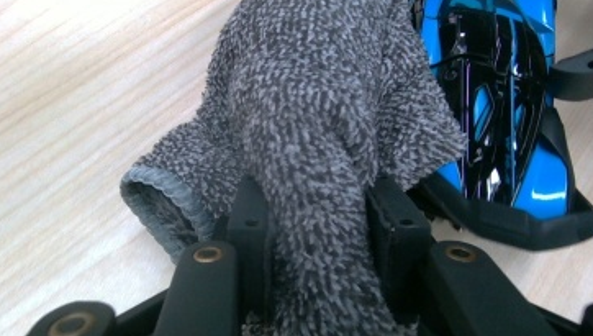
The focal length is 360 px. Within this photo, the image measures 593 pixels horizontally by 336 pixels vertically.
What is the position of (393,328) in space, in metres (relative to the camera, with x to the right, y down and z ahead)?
(0.019, 0.031, 0.069)

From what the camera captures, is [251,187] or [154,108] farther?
[154,108]

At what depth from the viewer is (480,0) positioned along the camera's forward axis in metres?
0.153

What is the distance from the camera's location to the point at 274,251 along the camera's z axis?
0.073 m

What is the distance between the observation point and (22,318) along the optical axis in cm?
10.4

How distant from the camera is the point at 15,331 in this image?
10.3 cm

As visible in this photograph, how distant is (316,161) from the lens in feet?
0.246

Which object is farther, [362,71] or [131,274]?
[131,274]

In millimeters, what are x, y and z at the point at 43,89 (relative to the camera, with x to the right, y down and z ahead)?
(-96, -30, 129)

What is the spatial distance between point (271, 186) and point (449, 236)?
95 mm

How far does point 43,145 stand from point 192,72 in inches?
2.42

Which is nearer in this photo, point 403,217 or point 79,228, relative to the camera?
point 403,217

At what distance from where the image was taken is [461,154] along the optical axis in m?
0.097

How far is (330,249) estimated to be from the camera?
0.229 feet

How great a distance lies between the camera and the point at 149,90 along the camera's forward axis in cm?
13.8

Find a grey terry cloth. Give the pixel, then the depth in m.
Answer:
[326,102], 0.078 m

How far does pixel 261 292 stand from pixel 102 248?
0.074m
